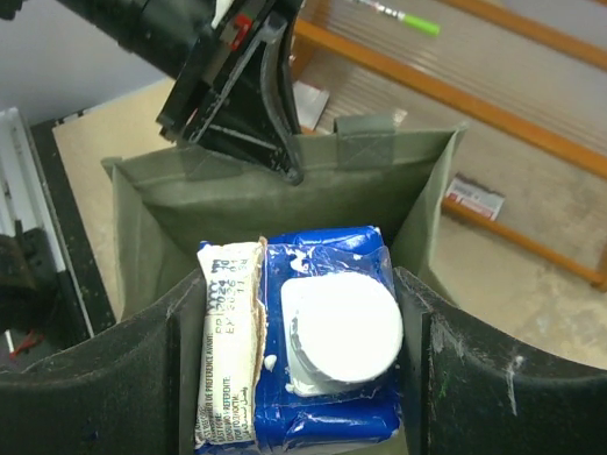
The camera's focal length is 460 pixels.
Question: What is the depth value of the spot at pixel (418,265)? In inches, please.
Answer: 13.8 in

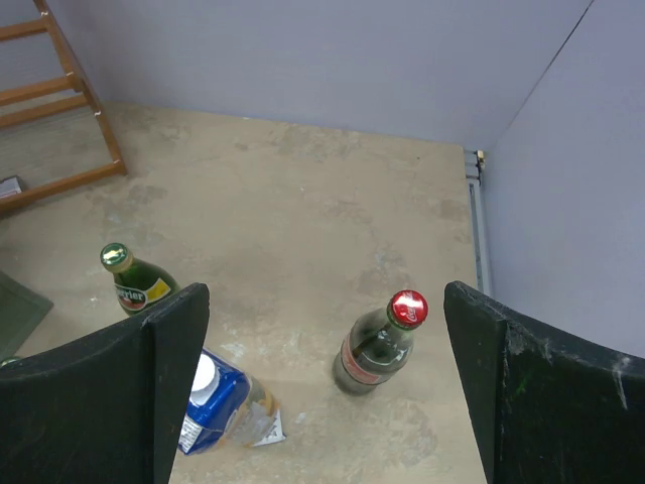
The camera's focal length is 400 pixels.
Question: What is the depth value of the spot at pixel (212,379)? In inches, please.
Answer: 11.4 in

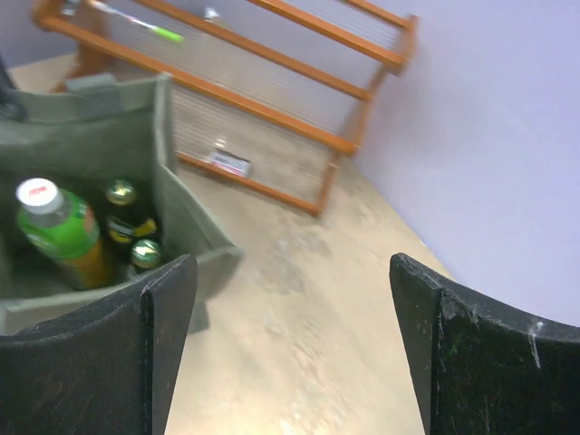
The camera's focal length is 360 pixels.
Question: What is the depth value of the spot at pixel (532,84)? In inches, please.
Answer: 17.6 in

